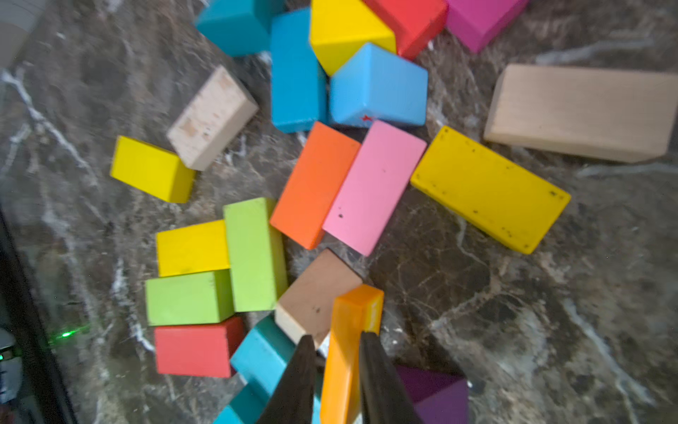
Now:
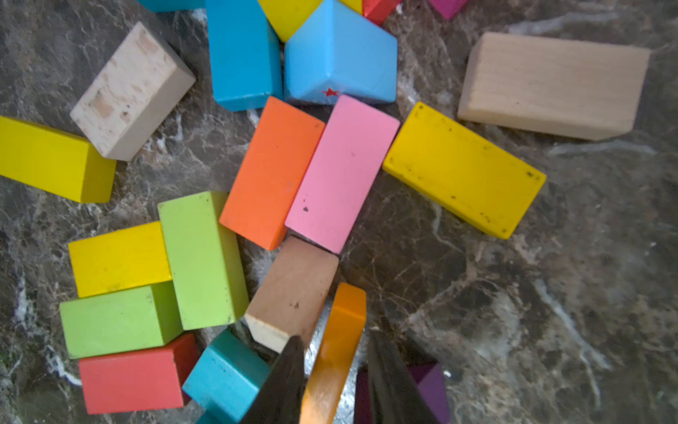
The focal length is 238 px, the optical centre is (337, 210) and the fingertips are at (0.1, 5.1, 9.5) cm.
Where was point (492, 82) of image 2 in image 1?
[515, 108]
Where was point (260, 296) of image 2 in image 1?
[291, 293]
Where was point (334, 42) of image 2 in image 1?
[370, 78]
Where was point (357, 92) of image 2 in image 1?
[389, 117]
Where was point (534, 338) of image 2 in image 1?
[563, 359]
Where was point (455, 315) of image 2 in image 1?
[478, 326]
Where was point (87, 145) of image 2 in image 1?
[176, 158]
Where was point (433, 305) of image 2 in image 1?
[456, 314]
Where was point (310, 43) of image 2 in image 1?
[351, 78]
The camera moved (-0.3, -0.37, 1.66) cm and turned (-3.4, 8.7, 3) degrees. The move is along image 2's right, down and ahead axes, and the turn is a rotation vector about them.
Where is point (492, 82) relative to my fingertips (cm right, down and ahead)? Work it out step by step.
In image 1: (515, 108)
Lens distortion: small
With the camera's turn undone = (515, 108) rotated by (3.4, -8.7, -3) degrees = (463, 93)
Disparity in x = 463 - 492 = -29 px
Pixels from centre = 463 - 337 = 126 px
Depth = (focal length × move right - pixels from centre × move ahead) / disparity = (238 × (-0.3) - 126 × 1.66) / (-29) = (-71.4 - 209.16) / (-29) = -280.56 / (-29) = 9.7 cm
Right of the camera ≈ 6.3 cm
Down from the camera ≈ -4.8 cm
Offset = (right, down, depth) - fingertips = (6.3, -4.8, 9.7) - (0.1, 5.1, 9.5) = (6.2, -9.9, 0.2) cm
Is that point where the fingertips would close? no
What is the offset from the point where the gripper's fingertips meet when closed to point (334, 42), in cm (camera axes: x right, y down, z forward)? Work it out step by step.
In image 1: (370, 78)
Lens distortion: small
With the camera's turn undone = (370, 78) rotated by (3.4, -8.7, -3) degrees = (327, 59)
Disparity in y = 59 - 42 = 17 px
Pixels from centre = 59 - 210 = -151 px
Depth = (focal length × move down - pixels from centre × move ahead) / disparity = (238 × (-0.37) - (-151) × 1.66) / 17 = (-88.06 - (-250.66)) / 17 = 162.6 / 17 = 9.6 cm
Right of the camera ≈ -0.1 cm
Down from the camera ≈ -6.3 cm
Offset = (right, down, depth) - fingertips = (-0.1, -6.3, 9.6) - (0.1, 5.1, 9.5) = (-0.2, -11.4, 0.1) cm
Is that point where the fingertips would close? no
